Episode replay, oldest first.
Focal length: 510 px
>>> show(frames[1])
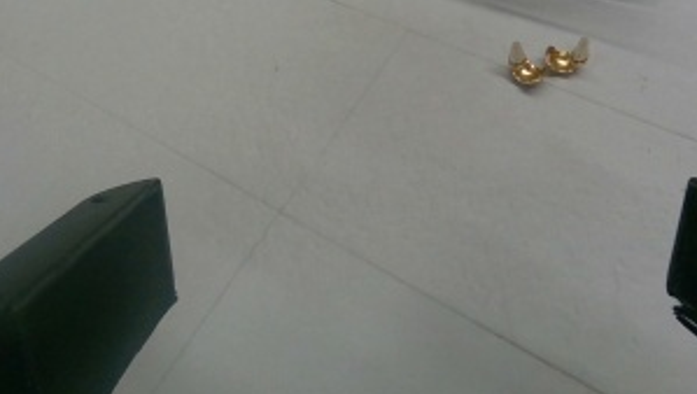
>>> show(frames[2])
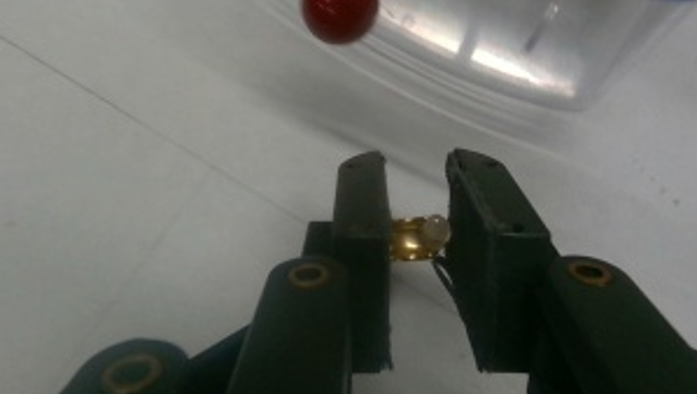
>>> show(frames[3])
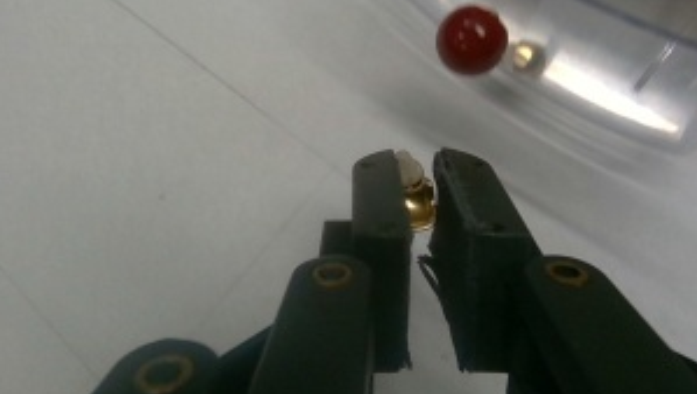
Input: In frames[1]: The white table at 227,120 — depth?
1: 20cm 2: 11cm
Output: 1
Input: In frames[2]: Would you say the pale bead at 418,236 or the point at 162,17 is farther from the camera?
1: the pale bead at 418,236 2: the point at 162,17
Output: 2
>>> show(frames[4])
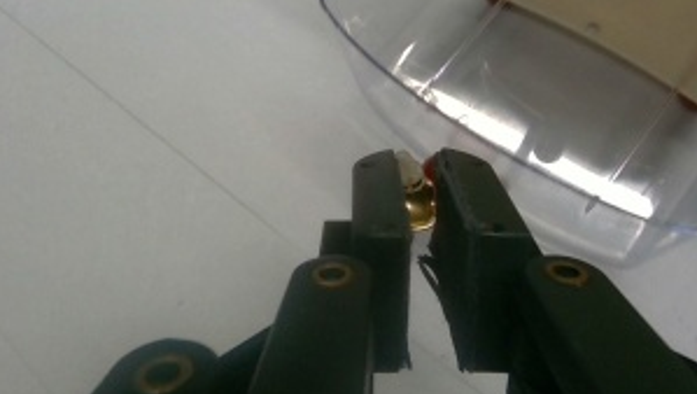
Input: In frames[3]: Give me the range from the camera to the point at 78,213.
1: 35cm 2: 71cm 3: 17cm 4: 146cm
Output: 3
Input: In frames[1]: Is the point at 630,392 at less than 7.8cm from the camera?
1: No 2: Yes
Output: 1
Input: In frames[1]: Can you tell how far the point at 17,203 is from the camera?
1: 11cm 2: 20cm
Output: 2
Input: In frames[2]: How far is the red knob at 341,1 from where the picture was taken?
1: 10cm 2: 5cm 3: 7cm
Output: 1
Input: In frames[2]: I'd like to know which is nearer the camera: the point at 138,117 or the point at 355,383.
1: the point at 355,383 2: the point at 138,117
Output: 1
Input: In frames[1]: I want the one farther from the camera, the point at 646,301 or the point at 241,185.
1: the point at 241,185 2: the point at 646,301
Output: 1
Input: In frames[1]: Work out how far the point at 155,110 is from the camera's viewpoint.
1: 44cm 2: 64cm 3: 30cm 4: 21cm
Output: 4
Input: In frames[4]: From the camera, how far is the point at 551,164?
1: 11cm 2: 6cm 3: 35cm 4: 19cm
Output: 4
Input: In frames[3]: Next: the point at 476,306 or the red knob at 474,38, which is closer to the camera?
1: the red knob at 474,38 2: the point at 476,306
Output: 2
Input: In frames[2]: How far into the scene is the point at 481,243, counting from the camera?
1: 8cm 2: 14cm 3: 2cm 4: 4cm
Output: 1
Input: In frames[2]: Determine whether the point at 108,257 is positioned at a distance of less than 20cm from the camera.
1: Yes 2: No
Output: 1
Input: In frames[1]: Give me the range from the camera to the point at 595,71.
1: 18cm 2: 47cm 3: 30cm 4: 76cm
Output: 1
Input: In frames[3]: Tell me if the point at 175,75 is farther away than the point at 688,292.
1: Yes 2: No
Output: 1
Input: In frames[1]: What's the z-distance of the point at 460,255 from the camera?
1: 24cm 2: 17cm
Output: 2
